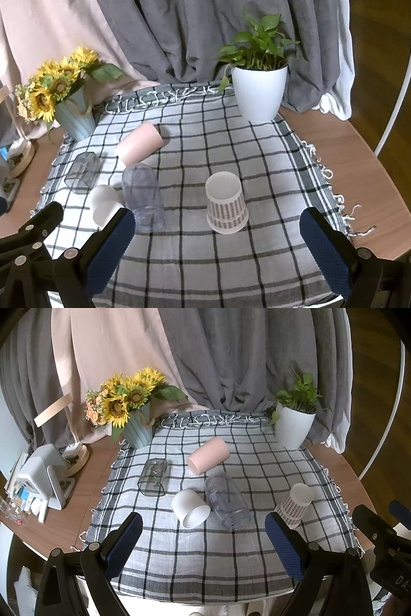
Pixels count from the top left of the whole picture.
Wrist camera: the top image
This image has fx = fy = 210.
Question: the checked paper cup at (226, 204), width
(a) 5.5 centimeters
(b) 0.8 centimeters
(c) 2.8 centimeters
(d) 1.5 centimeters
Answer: a

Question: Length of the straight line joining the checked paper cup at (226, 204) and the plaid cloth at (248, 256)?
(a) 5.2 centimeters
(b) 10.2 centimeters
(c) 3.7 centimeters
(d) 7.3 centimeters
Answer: b

